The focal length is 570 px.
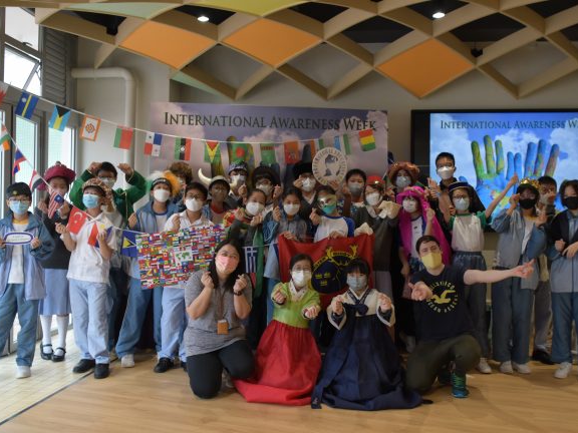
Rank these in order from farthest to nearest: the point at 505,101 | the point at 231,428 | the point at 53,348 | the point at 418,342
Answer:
the point at 505,101
the point at 53,348
the point at 418,342
the point at 231,428

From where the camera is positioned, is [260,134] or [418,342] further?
[260,134]

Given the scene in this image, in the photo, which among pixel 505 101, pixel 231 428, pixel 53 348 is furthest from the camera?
pixel 505 101

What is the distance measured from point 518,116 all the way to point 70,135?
16.1ft

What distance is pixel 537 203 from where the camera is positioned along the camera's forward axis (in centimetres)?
455

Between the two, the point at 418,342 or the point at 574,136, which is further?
the point at 574,136

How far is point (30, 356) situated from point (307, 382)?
6.94 ft

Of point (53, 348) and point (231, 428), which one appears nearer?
point (231, 428)

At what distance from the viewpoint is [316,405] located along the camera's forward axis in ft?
11.8

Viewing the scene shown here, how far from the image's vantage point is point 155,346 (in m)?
5.14

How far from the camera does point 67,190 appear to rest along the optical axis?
15.5ft

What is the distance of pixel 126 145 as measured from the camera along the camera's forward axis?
483 cm

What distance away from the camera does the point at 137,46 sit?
18.1ft

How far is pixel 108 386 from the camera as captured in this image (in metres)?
4.06

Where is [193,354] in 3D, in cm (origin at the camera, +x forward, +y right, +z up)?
(385, -65, -93)

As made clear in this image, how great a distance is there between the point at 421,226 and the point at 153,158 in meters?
2.86

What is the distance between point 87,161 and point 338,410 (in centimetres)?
424

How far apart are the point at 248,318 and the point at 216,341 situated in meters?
0.64

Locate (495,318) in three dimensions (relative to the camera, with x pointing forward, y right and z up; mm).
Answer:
(4416, 1631, -805)

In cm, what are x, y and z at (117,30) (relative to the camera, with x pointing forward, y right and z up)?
(551, -164, 179)

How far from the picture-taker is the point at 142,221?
4585 mm

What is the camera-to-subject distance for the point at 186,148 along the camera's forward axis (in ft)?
18.5

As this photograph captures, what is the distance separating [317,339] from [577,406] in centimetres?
185
